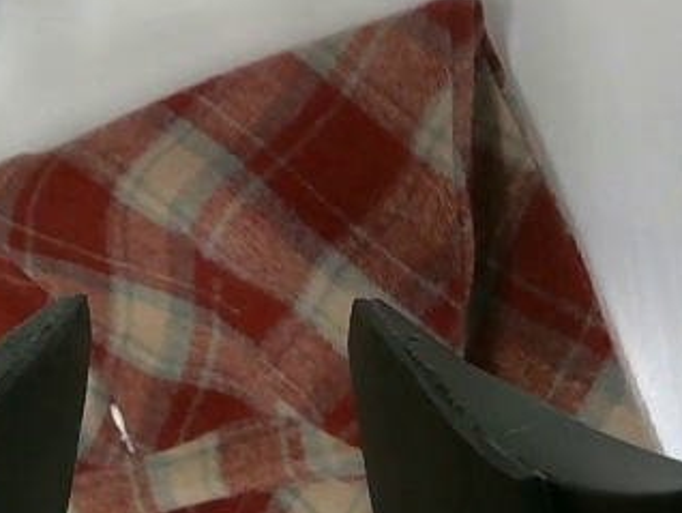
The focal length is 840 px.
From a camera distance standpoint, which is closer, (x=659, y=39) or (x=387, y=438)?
(x=387, y=438)

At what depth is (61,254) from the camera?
35.1 cm

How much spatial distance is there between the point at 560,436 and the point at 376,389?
4.3 cm

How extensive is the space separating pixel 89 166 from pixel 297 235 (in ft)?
0.318

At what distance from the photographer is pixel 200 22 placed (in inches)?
15.75

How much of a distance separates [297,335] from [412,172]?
7.7cm

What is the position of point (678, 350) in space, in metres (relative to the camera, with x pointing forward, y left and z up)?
(0.328, -0.121, -0.033)

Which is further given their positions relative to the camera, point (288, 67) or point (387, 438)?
point (288, 67)

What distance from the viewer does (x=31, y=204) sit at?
0.346 m

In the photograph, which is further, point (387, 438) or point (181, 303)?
point (181, 303)

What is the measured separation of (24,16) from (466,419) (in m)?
0.421

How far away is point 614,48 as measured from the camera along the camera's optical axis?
13.08 inches

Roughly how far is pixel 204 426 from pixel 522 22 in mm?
217

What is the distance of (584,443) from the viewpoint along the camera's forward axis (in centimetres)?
8.6

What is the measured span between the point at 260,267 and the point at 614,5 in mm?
168

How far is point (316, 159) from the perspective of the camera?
1.021 ft

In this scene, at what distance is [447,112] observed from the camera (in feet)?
0.961

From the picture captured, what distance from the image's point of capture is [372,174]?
302 millimetres

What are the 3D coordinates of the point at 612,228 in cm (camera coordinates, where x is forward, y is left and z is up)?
(33.1, -10.0, 1.2)

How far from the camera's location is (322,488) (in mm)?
362

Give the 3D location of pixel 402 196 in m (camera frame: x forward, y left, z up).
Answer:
(0.297, -0.021, 0.022)
